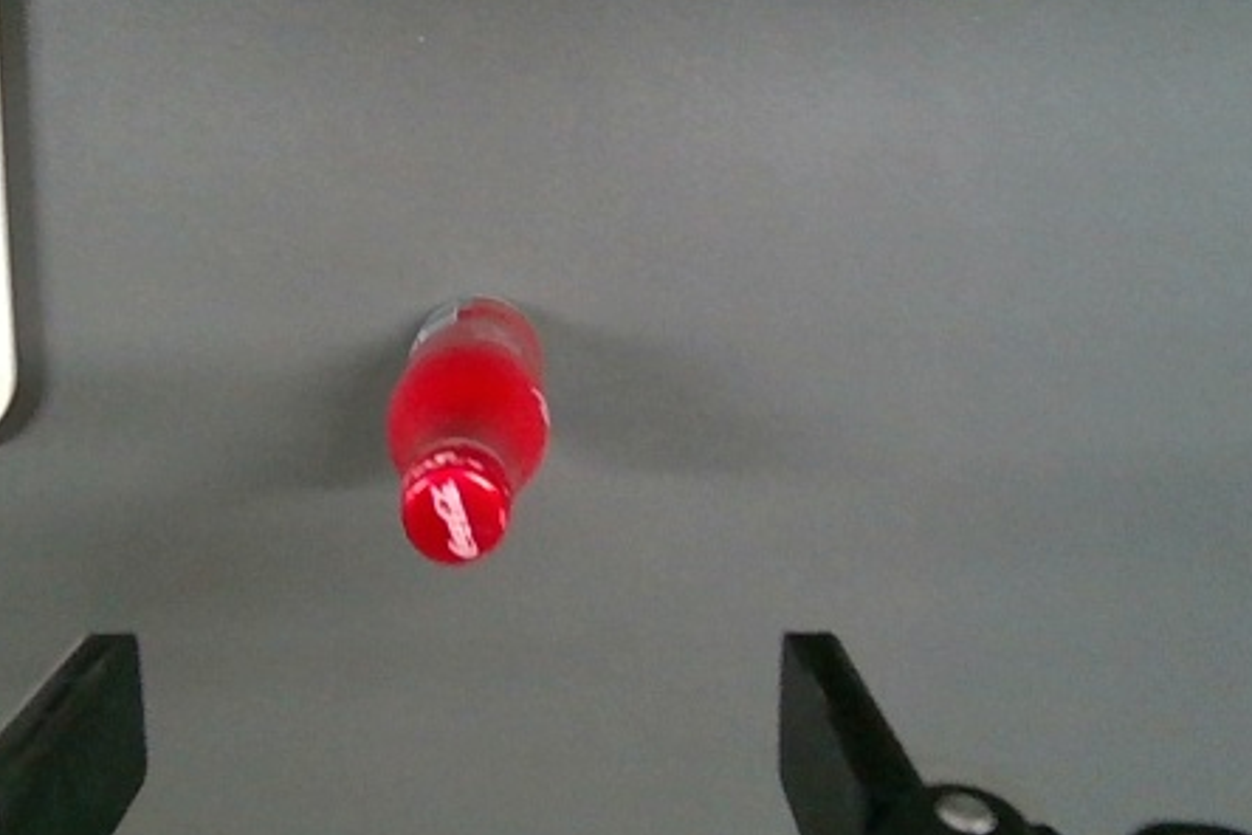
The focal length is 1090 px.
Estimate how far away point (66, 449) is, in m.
0.453
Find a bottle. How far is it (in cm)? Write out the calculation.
Position in the image: (469, 413)
Edge pixels: (387, 430), (548, 430)
Size in pixels = 548 - 387 = 161 px
Real size ≈ 4.8 cm
Depth = focal length * real size / size in pixels = 1090 * 4.8 / 161 = 32.5 cm
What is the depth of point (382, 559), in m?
0.464
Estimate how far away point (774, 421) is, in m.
0.460
